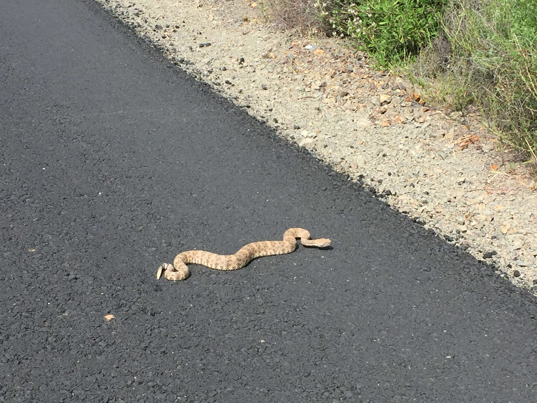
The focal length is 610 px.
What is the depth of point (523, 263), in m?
5.406
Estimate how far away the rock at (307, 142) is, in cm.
731.6
